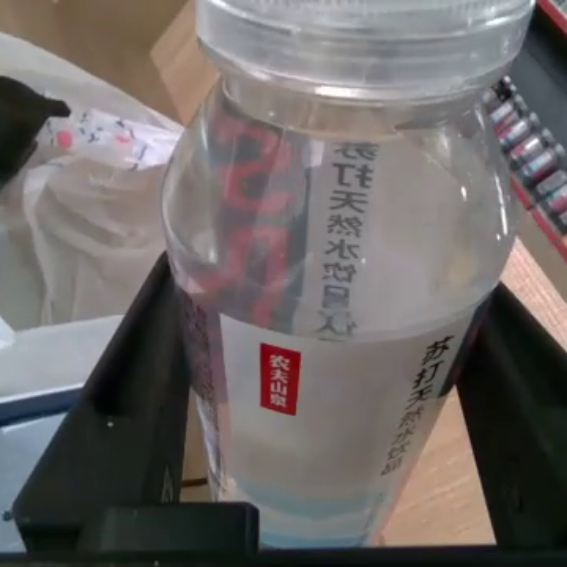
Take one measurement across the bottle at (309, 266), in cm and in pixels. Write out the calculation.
Real size ≈ 5.4 cm
Endpoints: (169, 256), (497, 281)
Size in pixels = √((497 - 169)² + (281 - 256)²) = 329 px
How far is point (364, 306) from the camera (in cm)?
7.6
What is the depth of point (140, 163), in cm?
39.8
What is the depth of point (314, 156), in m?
0.071
